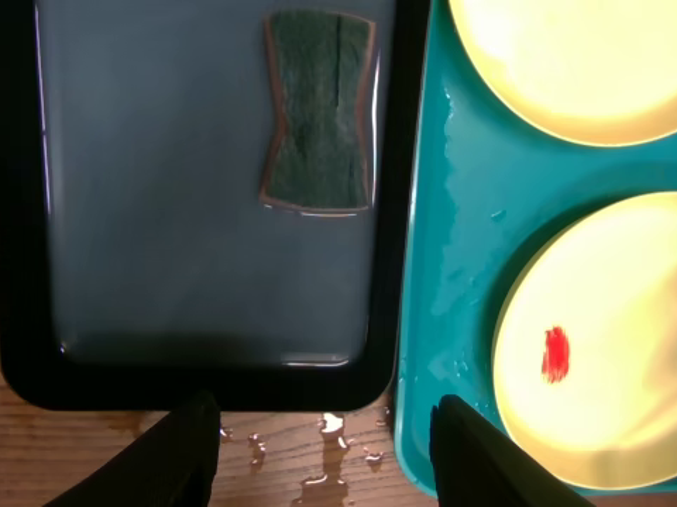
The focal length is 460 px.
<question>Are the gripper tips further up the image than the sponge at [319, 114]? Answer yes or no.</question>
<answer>no</answer>
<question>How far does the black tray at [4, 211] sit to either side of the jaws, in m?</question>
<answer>0.14 meters left</answer>
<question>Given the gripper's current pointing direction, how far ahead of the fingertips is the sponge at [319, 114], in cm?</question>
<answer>roughly 15 centimeters</answer>
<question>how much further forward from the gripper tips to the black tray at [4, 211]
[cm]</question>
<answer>roughly 12 centimeters</answer>
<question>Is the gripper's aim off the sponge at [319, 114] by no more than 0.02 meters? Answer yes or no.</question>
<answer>no</answer>
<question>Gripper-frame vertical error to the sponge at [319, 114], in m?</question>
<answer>0.04 meters up</answer>
